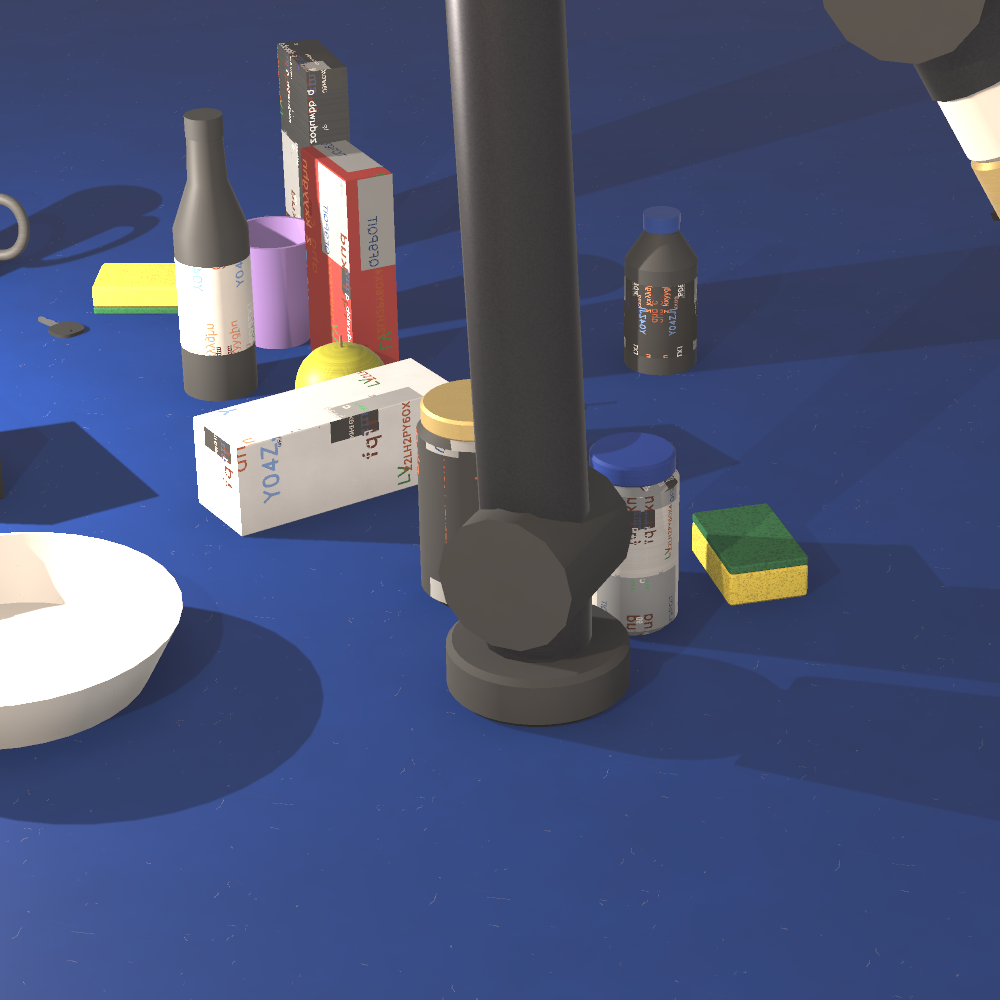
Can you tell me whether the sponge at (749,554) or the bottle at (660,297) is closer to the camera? the sponge
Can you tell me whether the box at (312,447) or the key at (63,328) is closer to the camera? the box
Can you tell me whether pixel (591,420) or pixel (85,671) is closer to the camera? pixel (85,671)
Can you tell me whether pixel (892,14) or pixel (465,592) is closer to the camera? pixel (892,14)
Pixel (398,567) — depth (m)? 1.99 metres
